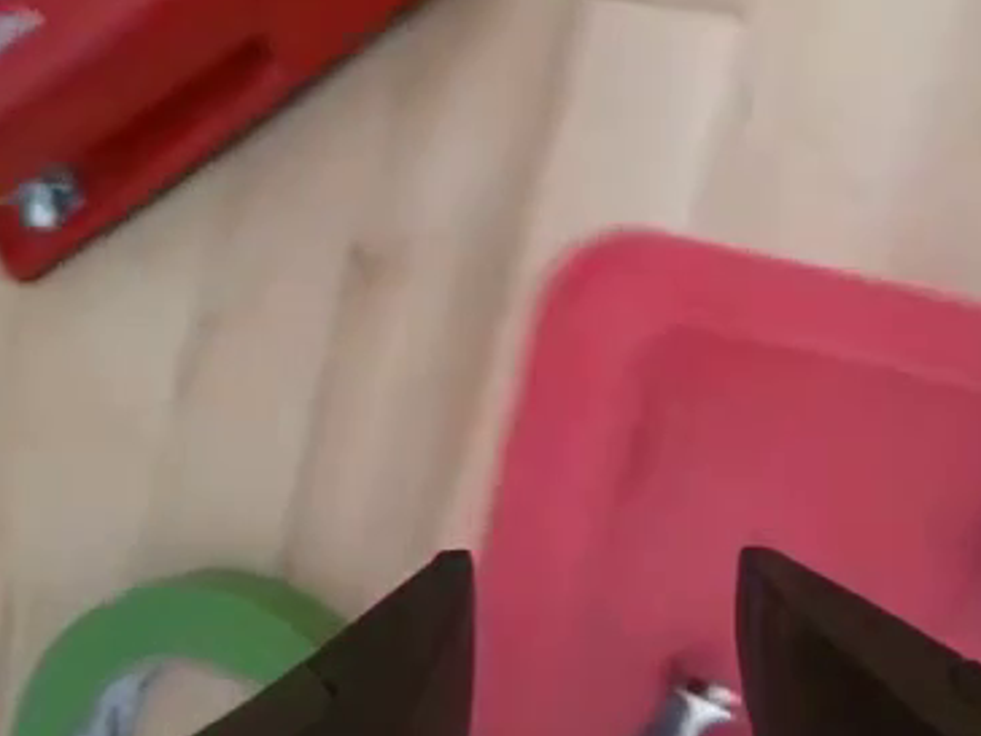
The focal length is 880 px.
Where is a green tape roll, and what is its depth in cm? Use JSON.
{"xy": [233, 621], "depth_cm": 24.0}
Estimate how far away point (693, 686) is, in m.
0.217
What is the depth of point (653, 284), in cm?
23.1
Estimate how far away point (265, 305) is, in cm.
25.8
